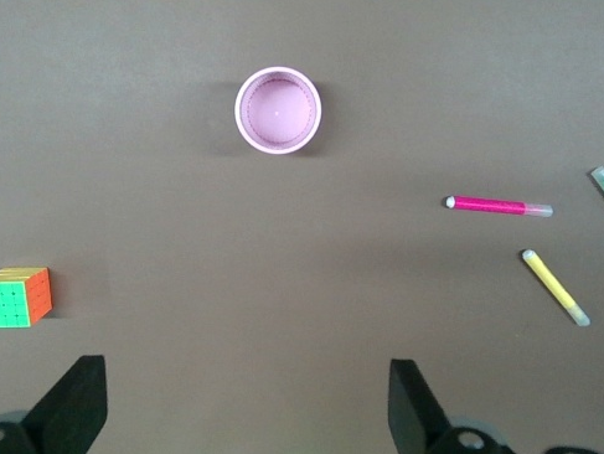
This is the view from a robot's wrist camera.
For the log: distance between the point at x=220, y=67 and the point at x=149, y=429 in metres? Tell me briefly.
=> 0.513m
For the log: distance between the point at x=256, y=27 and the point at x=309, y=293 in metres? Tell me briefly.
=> 0.345m
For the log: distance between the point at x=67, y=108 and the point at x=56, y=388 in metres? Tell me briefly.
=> 0.544m
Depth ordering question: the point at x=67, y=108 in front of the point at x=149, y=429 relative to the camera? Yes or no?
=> Yes
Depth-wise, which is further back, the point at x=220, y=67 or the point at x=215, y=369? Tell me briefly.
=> The point at x=215, y=369, I'd say.
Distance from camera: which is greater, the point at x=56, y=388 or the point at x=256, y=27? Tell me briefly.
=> Looks like the point at x=256, y=27.
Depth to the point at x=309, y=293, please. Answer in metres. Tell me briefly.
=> Looks like 0.649m.
